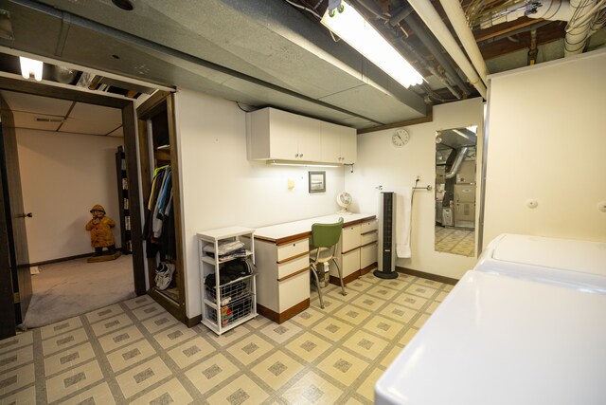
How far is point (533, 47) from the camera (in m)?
2.131
